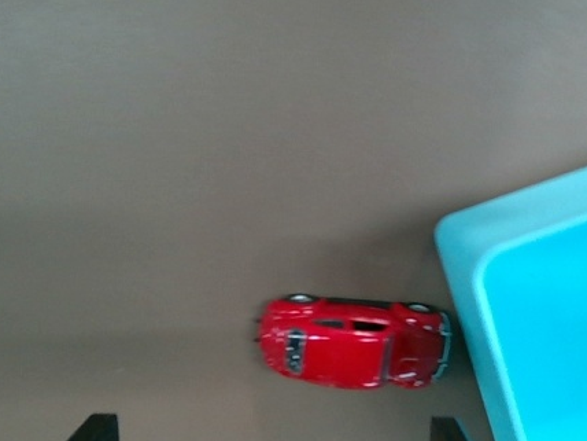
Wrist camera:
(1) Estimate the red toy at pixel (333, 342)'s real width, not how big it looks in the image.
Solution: I'd put it at 0.049 m.
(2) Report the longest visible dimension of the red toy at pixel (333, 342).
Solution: I'd guess 0.109 m.
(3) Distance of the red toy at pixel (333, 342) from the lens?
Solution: 0.289 m or so.
